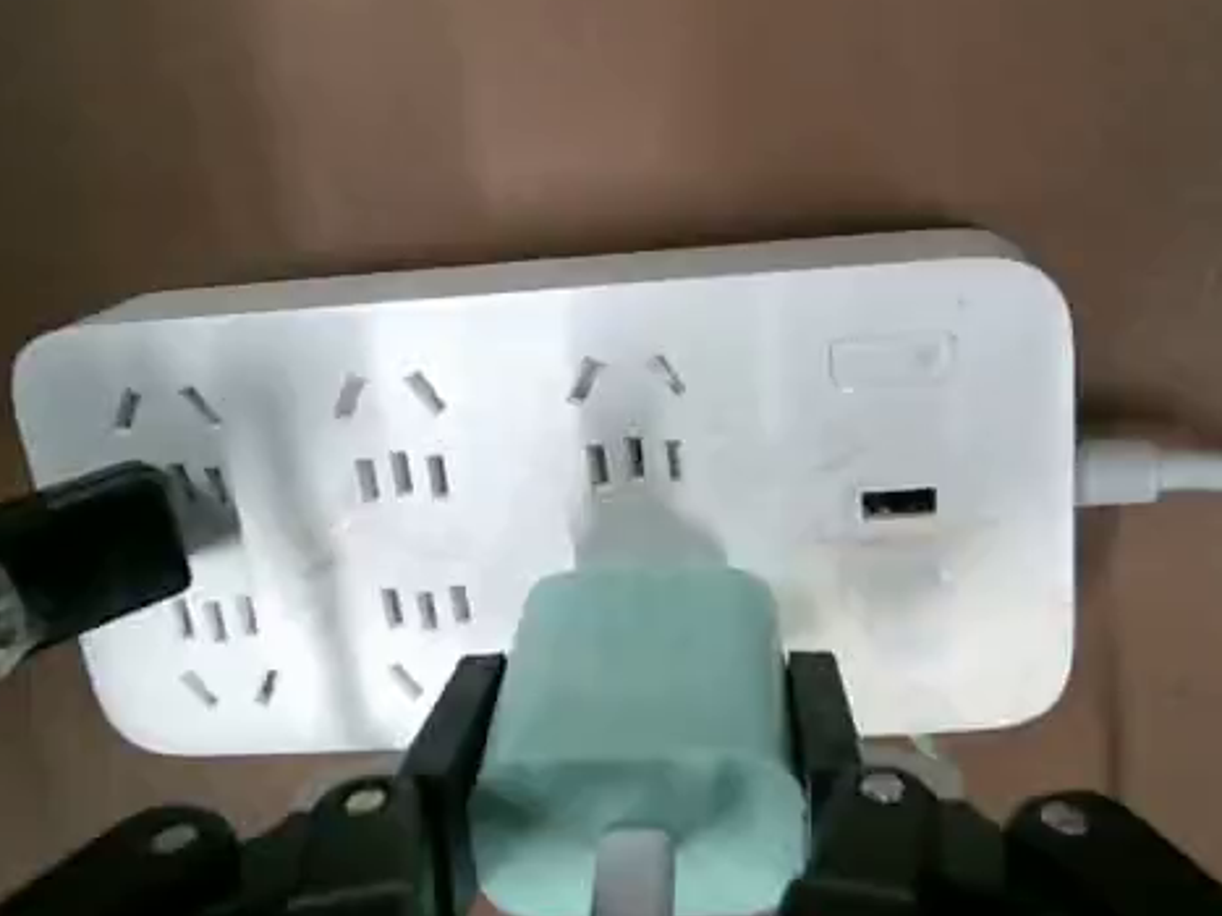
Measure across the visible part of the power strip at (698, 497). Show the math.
True size ≈ 15.0 cm
Opposite edges: (214, 531), (1071, 472)
Size in pixels = √((1071 - 214)² + (531 - 472)²) = 859 px
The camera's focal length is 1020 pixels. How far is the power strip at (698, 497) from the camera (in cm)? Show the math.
Depth = focal length · true size / size in pixels = 1020 · 15.0 / 859 = 17.8 cm
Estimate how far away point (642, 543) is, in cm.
17.5
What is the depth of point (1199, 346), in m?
0.191
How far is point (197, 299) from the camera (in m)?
0.186
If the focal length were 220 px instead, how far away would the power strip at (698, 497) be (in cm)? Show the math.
Depth = focal length · true size / size in pixels = 220 · 15.0 / 859 = 3.8 cm
